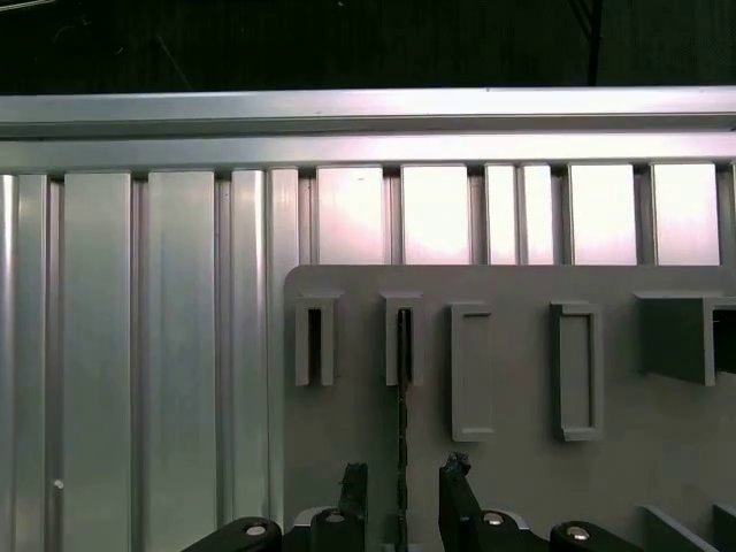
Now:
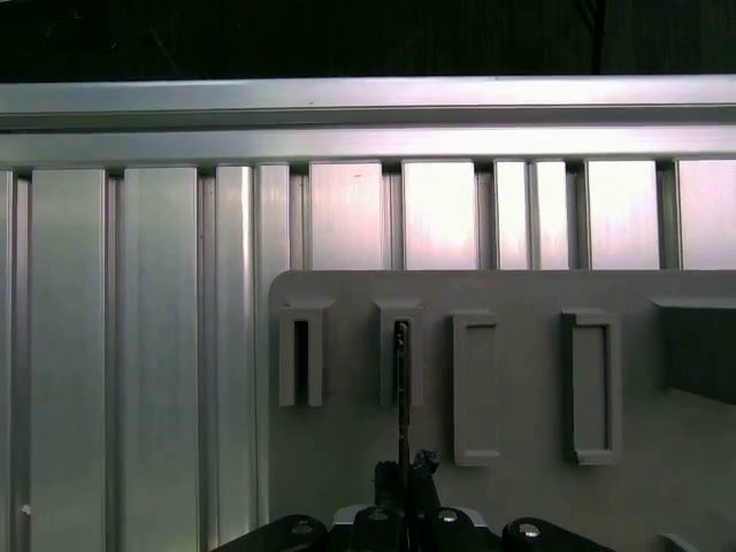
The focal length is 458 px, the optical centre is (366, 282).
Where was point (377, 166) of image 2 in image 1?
[379, 170]
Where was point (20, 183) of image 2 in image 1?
[52, 186]
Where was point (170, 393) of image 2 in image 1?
[190, 378]
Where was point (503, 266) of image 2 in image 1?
[493, 261]
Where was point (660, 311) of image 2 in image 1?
[639, 302]
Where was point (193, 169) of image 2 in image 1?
[211, 173]
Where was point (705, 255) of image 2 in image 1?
[678, 252]
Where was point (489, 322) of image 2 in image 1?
[484, 311]
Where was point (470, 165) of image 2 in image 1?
[464, 169]
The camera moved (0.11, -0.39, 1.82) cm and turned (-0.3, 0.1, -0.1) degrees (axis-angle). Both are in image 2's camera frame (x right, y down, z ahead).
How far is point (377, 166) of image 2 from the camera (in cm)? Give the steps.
Match in image 1: (379, 170)
Lens distortion: small
With the camera's turn undone = (379, 170) rotated by (0.3, -0.1, 0.1) degrees = (378, 167)
Parallax in x = 378 - 377 = 1 px, too small to triangulate
Depth by eye ≈ 19.4 cm
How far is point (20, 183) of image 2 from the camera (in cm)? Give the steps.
Match in image 1: (52, 186)
Lens distortion: small
With the camera's turn undone = (52, 186) rotated by (0.3, -0.1, 0.1) degrees = (51, 183)
Parallax in x = 51 - 20 = 31 px
Pixels from centre = 51 - 366 = -315 px
Depth = (focal length × move right - pixels from centre × move ahead) / parallax = (458 × 0.11 - (-315) × 1.82) / 31 = (50.38 - (-573.3)) / 31 = 623.68 / 31 = 20.1 cm
